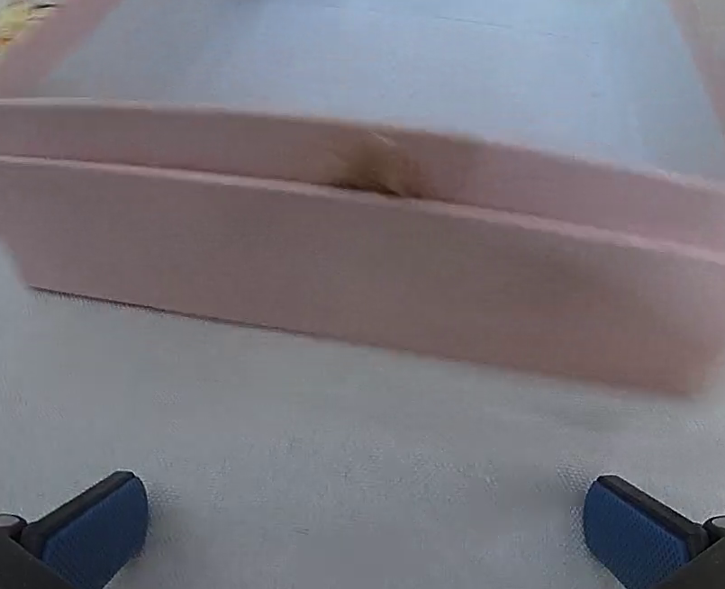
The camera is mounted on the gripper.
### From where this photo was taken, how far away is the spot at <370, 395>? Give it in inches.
Around 6.5 in.

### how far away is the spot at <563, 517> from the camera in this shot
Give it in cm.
Looks like 14.4 cm.

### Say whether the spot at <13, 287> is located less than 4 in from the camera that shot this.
No.

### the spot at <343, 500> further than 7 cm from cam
Yes.

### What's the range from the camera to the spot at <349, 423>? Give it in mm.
The camera is 160 mm from the spot at <349, 423>.

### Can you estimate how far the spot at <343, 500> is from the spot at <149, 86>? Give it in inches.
It's about 6.6 in.

